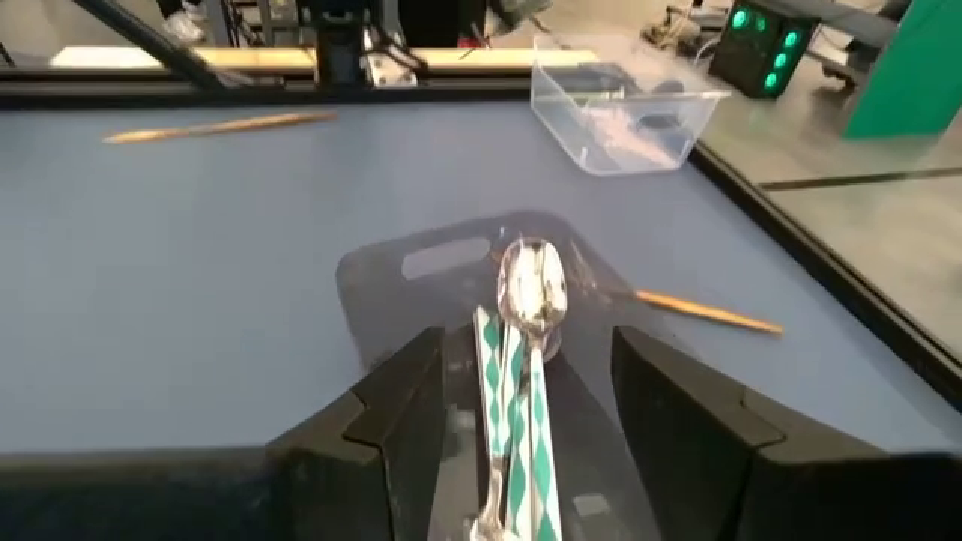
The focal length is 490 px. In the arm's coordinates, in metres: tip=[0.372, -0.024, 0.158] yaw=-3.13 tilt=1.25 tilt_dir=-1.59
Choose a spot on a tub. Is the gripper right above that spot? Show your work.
Tub: pixel (624, 123)
Spot straight below the gripper: below the image
Gap right in the image: about 0.136 m
Gap up in the image: about 0.378 m
Image right, in the arm's axes = (cos(yaw), sin(yaw)) = (cos(-3.13), sin(-3.13)) = (-1.000, -0.012)
Image up, in the arm's axes = (-sin(yaw), cos(yaw)) = (0.012, -1.000)
Move = gap right * image right + gap up * image up = 0.136 * (-1.000, -0.012) + 0.378 * (0.012, -1.000) = (-0.131, -0.380) m
New position = tip + move = (0.372, -0.024) + (-0.131, -0.380) = (0.241, -0.404) m
Distance to move = sqrt((-0.131)^2 + (-0.380)^2) = 0.402 m
Lined up (within 0.02 m)? 0.402 >= 0.02, so no
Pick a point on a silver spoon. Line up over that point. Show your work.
Silver spoon: pixel (526, 302)
Spot straight below the gripper: below the image
Gap right in the image: about 0.024 m
Gap up in the image: about 0.129 m
Image right, in the arm's axes = (cos(yaw), sin(yaw)) = (cos(-3.13), sin(-3.13)) = (-1.000, -0.012)
Image up, in the arm's axes = (-sin(yaw), cos(yaw)) = (0.012, -1.000)
Move = gap right * image right + gap up * image up = 0.024 * (-1.000, -0.012) + 0.129 * (0.012, -1.000) = (-0.022, -0.129) m
New position = tip + move = (0.372, -0.024) + (-0.022, -0.129) = (0.350, -0.153) m
Distance to move = sqrt((-0.022)^2 + (-0.129)^2) = 0.131 m
Lined up before moving (within 0.02 m)? 0.131 >= 0.02, so no
